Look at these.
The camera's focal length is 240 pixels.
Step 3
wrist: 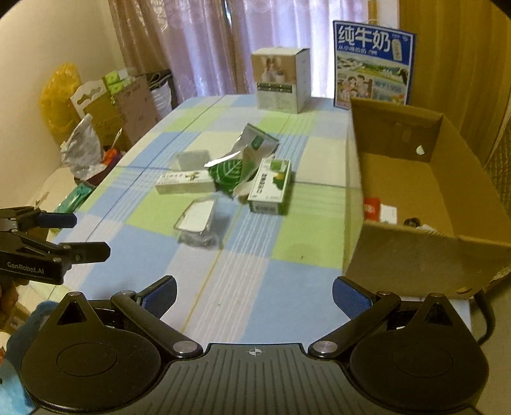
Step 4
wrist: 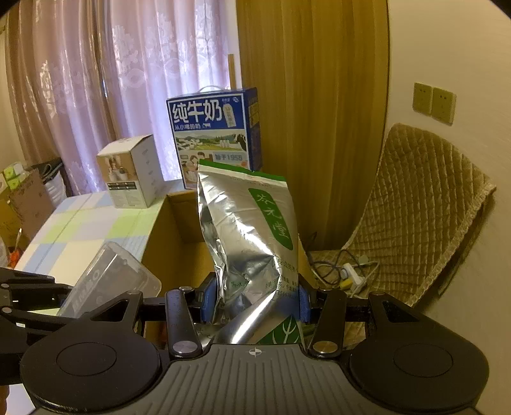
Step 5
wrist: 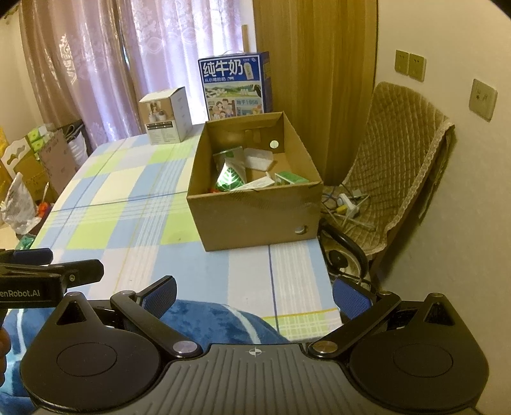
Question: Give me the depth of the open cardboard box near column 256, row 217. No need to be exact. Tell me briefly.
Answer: Roughly 39 centimetres from the viewpoint.

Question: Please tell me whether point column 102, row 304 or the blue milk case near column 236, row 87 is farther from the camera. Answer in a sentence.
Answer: It's the blue milk case near column 236, row 87.

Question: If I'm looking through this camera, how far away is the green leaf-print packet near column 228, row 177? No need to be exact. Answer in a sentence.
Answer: Its depth is about 53 centimetres.

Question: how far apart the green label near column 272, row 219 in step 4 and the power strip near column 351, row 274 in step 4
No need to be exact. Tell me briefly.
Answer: Around 72 centimetres, point to point.

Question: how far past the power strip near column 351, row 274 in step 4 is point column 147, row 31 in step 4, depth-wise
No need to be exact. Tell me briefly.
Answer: 26 centimetres, approximately.

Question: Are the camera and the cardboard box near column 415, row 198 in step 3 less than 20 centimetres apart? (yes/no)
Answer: No.

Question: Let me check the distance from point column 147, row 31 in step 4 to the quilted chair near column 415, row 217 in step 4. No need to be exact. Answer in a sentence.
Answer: They're about 166 centimetres apart.

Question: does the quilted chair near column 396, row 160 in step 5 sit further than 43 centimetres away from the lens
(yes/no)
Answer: Yes.

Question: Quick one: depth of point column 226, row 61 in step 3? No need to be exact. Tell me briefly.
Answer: About 136 centimetres.

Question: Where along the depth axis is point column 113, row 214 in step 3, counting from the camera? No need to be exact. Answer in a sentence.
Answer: That's 45 centimetres.

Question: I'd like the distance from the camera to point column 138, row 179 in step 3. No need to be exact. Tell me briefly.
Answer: 52 centimetres, roughly.

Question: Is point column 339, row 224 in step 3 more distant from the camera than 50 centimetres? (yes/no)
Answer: No.

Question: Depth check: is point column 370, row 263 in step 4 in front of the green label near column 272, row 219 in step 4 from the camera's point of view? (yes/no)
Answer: No.

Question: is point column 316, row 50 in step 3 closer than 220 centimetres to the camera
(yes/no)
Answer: Yes.

